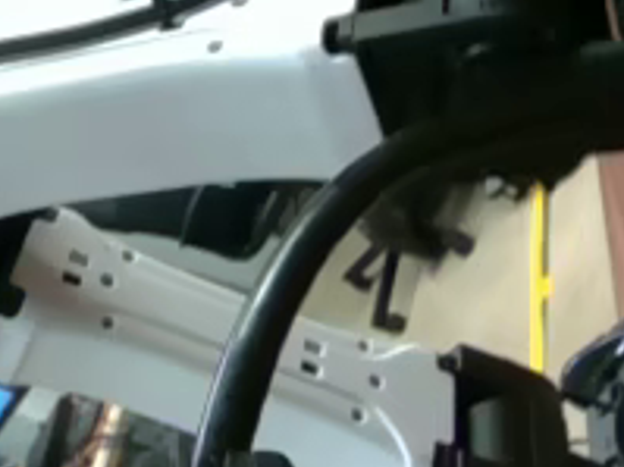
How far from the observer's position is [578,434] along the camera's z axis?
2.028 feet

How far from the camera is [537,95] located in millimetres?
257

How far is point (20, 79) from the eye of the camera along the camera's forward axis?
0.307m

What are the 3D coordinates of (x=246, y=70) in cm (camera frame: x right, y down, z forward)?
(-1.9, -4.5, 27.9)

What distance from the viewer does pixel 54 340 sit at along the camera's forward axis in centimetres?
39.9

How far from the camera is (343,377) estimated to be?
43.6cm

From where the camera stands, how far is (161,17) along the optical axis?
30.8cm

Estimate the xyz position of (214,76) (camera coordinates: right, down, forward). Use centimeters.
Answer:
(-2.8, -4.4, 28.3)

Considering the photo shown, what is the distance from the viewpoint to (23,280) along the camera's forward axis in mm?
394

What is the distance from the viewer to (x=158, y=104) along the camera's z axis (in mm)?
294

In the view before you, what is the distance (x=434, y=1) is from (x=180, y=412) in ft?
0.737

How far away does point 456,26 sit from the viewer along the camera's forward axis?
256mm

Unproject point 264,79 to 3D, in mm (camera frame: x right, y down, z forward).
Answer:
(-13, -43, 280)
